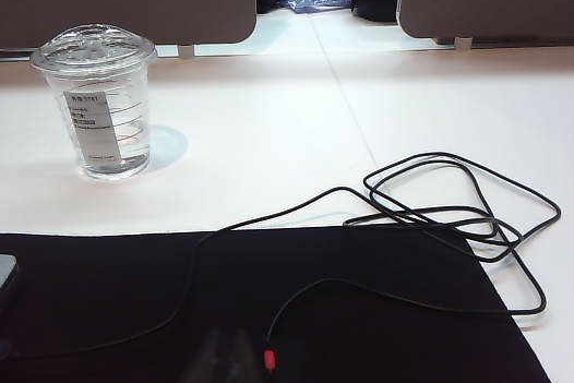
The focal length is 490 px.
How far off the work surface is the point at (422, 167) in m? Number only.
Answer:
0.000
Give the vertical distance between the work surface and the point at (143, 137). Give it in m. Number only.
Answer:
0.031
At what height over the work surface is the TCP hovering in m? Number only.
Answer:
0.149
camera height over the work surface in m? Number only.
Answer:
0.229
